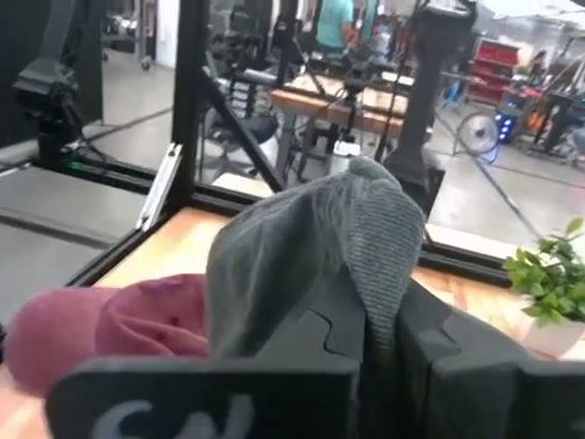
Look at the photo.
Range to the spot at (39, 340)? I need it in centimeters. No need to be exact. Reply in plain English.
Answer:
The range from the camera to the spot at (39, 340) is 37cm.
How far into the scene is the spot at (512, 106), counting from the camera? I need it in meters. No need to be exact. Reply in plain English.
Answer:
The camera is separated from the spot at (512, 106) by 4.41m.
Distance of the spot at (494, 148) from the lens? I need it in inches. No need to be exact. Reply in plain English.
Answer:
Along the camera's viewing axis, the spot at (494, 148) is 180in out.
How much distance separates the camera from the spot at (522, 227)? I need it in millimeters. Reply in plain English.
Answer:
The spot at (522, 227) appears at a camera distance of 3180mm.
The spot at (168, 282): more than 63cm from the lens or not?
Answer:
Nope
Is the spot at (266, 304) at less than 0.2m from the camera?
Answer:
Yep
